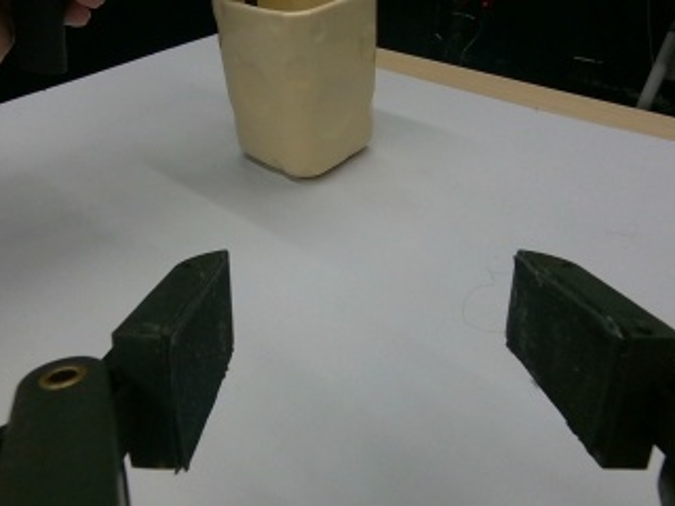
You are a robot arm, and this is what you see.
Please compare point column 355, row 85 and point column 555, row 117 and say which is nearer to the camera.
point column 355, row 85
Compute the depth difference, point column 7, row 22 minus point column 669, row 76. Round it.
-116 cm
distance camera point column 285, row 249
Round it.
26 cm
